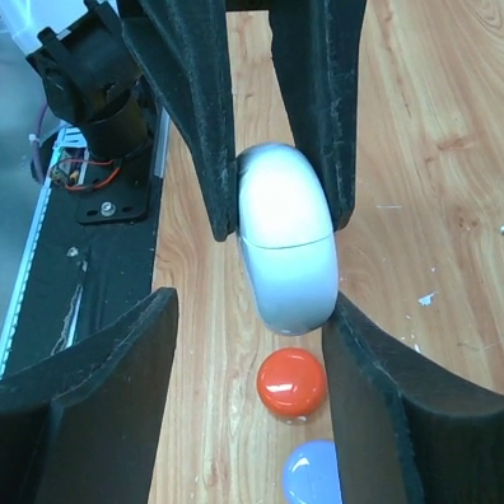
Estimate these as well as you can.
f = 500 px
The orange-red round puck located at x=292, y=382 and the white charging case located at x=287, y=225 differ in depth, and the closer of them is the white charging case.
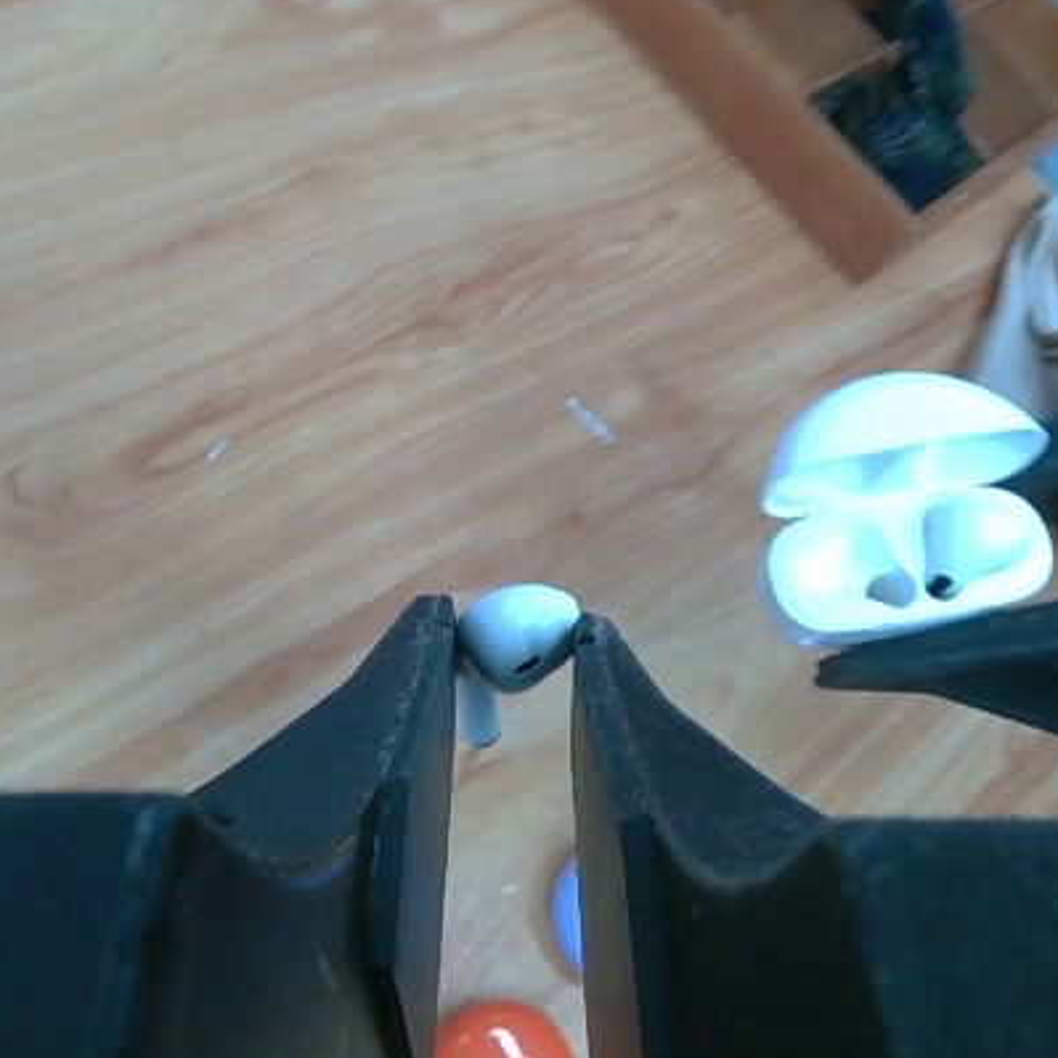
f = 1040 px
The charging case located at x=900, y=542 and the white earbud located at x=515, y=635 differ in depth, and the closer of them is the white earbud.
